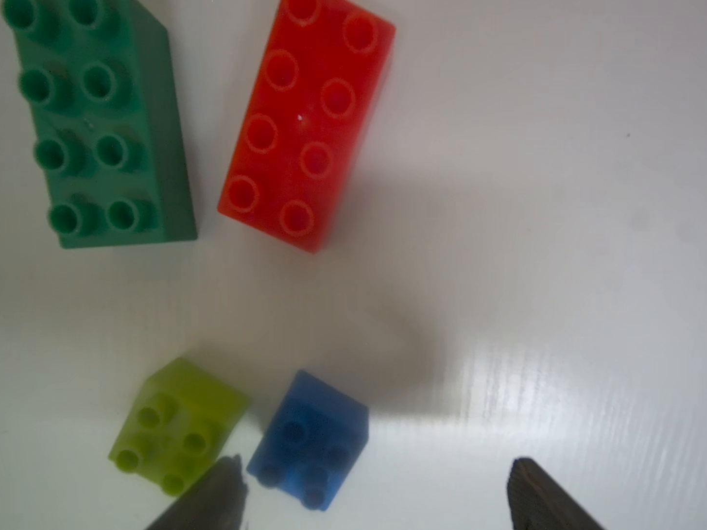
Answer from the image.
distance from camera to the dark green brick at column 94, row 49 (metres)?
0.091 metres
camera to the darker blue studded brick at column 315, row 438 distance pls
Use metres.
0.107 metres
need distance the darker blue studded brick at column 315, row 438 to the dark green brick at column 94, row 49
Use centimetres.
12.4 centimetres
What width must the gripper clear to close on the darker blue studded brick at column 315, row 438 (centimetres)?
3.0 centimetres
